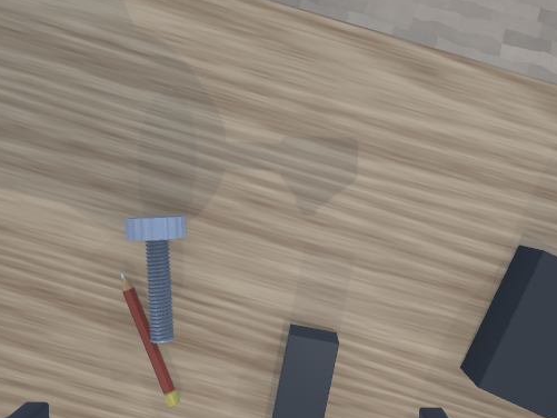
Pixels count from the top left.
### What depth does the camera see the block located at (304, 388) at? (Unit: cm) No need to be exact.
The block located at (304, 388) sits about 34 centimetres away.

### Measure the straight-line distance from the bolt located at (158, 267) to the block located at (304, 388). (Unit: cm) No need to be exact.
I'd say 12 centimetres.

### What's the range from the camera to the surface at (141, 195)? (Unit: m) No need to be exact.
It's roughly 0.37 metres from the lens.

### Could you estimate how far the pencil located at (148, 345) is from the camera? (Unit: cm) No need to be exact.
I'd estimate 36 centimetres.

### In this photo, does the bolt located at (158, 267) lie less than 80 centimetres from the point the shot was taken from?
Yes

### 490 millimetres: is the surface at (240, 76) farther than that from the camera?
No

